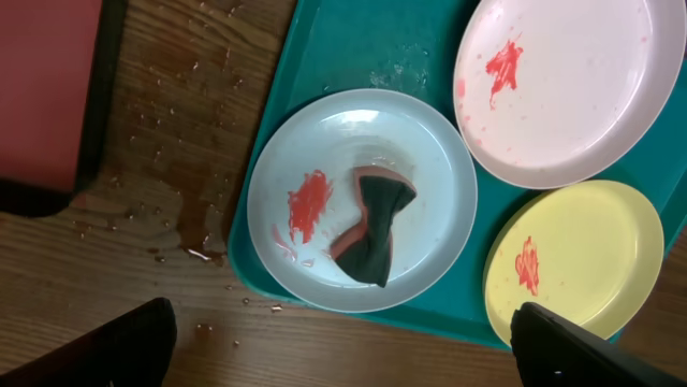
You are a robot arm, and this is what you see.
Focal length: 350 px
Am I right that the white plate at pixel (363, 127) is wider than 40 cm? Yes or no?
no

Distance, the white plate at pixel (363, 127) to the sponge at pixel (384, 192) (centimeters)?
roughly 5.6 cm

